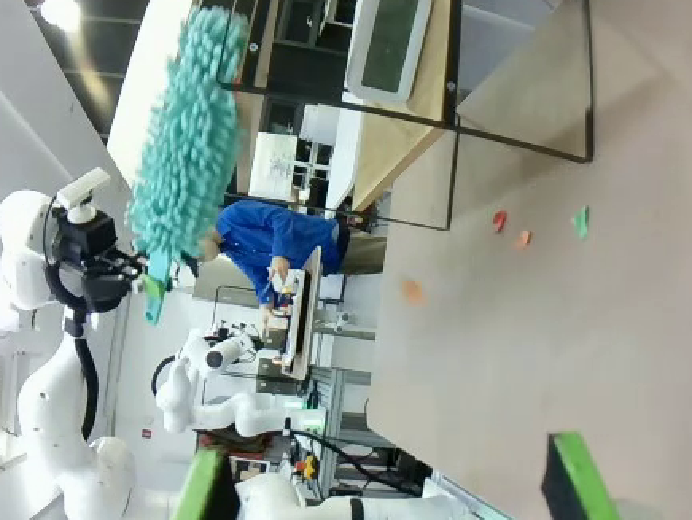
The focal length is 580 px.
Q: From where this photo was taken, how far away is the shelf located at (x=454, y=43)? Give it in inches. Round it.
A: about 20 in
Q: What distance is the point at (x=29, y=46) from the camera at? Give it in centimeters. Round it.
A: about 277 cm
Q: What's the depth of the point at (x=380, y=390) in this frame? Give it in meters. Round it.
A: about 1.16 m
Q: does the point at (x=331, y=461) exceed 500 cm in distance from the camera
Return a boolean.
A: false
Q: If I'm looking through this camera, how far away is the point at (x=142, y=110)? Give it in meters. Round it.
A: about 5.54 m
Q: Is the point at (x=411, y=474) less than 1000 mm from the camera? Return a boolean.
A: false
